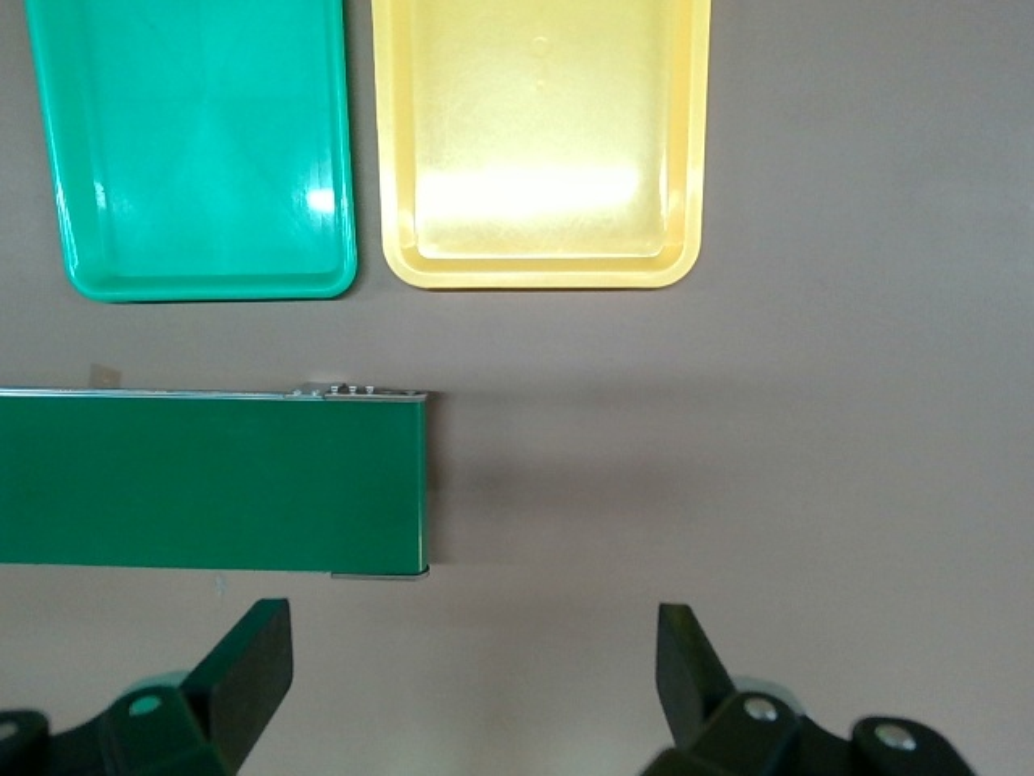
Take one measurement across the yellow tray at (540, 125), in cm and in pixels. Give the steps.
Real size ≈ 26.2 cm
Edge pixels: (380, 143), (703, 143)
Size in pixels = 703 - 380 = 323 px
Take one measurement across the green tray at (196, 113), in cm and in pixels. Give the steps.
Real size ≈ 24.8 cm
Edge pixels: (51, 152), (348, 144)
Size in pixels = √((348 - 51)² + (152 - 144)²) = 297 px
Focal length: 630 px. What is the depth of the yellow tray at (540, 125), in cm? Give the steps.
Depth = focal length × real size / size in pixels = 630 × 26.2 / 323 = 51.1 cm
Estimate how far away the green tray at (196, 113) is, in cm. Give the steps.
Depth = focal length × real size / size in pixels = 630 × 24.8 / 297 = 52.6 cm
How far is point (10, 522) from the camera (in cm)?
52.5
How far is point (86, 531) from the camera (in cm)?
52.5
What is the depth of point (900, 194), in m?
0.53
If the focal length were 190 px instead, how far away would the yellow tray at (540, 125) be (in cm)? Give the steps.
Depth = focal length × real size / size in pixels = 190 × 26.2 / 323 = 15.4 cm
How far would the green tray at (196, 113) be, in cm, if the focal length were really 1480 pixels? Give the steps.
Depth = focal length × real size / size in pixels = 1480 × 24.8 / 297 = 123.6 cm
